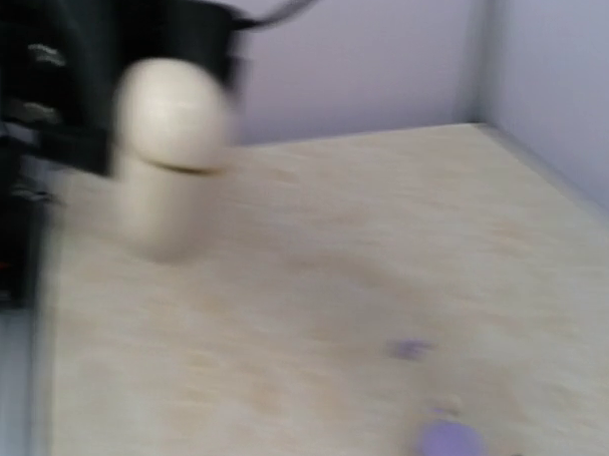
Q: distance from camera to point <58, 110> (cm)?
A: Maybe 16.5 centimetres.
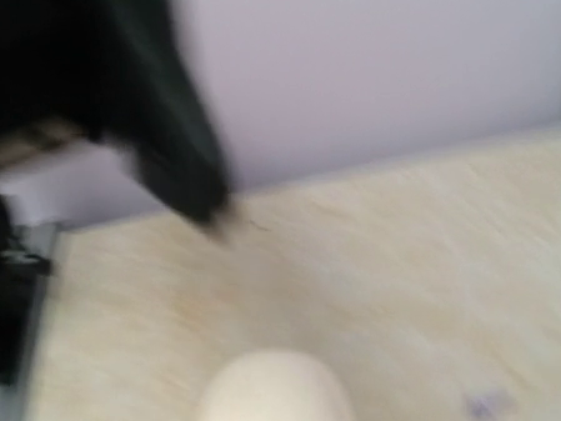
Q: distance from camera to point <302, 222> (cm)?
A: Maybe 69.3 centimetres.
